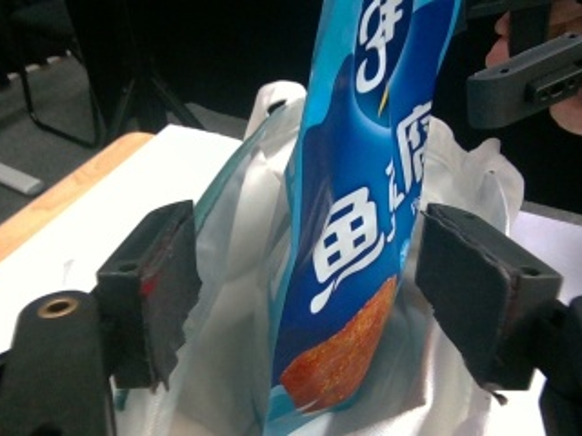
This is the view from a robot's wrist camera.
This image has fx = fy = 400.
**Distance of the spot at pixel <284, 97> from the lens?**
29.1 cm

**What's the depth of the spot at pixel <28, 57> in this frame?**
197.4 cm

**What's the z-distance of the spot at pixel <188, 237> from the camera?**
9.3 cm

